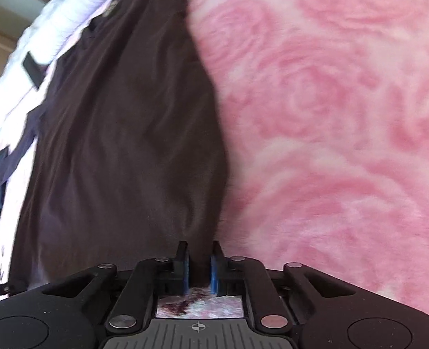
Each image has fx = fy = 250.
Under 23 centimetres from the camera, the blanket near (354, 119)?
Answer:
Yes
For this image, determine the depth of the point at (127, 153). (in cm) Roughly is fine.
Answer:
25 centimetres
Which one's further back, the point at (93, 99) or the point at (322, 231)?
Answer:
The point at (93, 99)
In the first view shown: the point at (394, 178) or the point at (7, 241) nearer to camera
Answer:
The point at (394, 178)
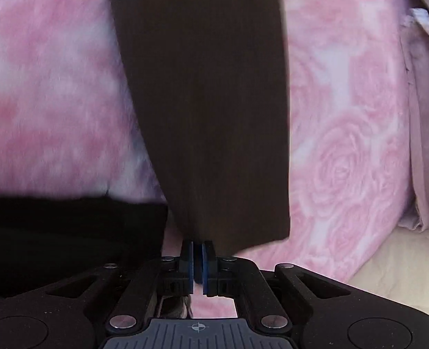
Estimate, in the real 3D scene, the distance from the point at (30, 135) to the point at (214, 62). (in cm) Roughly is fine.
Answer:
11 centimetres
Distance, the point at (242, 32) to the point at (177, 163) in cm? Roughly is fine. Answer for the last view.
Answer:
9 centimetres
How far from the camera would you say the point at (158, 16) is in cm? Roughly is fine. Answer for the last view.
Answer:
12 centimetres
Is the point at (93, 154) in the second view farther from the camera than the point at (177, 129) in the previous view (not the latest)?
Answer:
No
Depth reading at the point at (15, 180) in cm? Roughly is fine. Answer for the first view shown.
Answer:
59 centimetres
